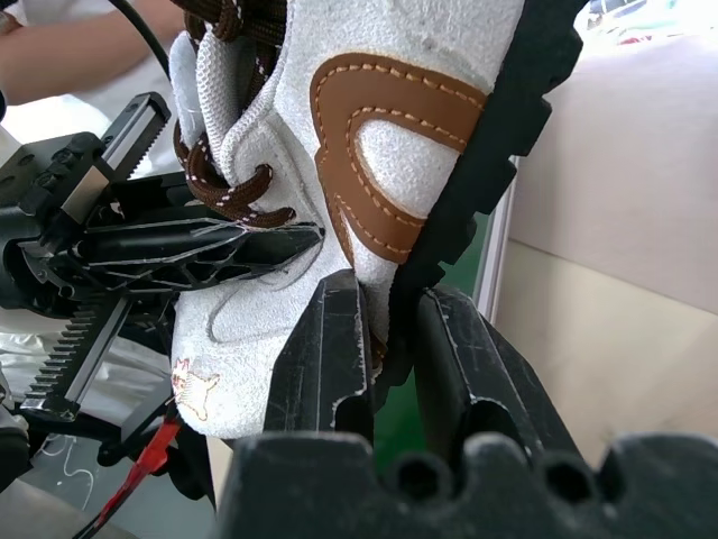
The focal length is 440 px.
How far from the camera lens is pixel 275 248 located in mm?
127

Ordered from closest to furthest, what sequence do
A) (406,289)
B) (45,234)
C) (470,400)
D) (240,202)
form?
(470,400) → (406,289) → (240,202) → (45,234)

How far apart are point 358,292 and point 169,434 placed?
244mm

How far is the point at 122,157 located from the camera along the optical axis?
0.171 m

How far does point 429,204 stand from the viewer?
0.245 feet

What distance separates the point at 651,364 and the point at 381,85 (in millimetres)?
283

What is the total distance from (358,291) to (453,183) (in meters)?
0.025

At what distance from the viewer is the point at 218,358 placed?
128 millimetres

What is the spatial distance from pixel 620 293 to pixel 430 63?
0.316 meters

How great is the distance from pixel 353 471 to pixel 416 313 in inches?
1.41

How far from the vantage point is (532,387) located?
0.217ft

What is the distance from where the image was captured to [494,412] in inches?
2.47

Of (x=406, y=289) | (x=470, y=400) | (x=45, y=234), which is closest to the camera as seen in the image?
(x=470, y=400)

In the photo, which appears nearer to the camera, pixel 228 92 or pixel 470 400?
pixel 470 400

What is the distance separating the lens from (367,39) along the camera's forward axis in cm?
6.9

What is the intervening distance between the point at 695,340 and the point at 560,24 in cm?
28.1

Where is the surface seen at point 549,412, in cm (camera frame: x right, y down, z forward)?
(2.8, 2.1, 6.4)

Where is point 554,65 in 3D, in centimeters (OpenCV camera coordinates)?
(3.0, -3.0, 6.6)

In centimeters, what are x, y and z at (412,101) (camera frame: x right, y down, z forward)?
(0.9, -2.6, 6.9)

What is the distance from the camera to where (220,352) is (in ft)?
0.424

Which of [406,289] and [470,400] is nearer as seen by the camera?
[470,400]

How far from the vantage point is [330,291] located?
82 mm

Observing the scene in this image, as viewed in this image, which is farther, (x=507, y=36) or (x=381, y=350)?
(x=381, y=350)
